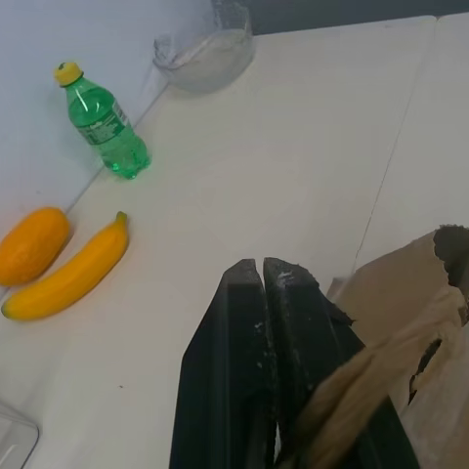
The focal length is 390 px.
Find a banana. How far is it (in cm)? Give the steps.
Location: (64, 287)
Edges: (16, 319), (127, 233)
Apparent size = √((127 - 16)² + (319 - 233)²) = 140 px
Actual size ≈ 15.4 cm
Distance = focal length · actual size / apparent size = 390 · 15.4 / 140 = 42.9 cm
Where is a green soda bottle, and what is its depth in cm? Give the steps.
Location: (97, 116)
Edges: (58, 65), (140, 170)
Apparent size = √((140 - 58)² + (170 - 65)²) = 133 px
Actual size ≈ 15.9 cm
Distance = focal length · actual size / apparent size = 390 · 15.9 / 133 = 46.6 cm
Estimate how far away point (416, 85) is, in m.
0.451
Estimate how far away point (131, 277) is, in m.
0.427
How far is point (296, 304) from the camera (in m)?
0.071
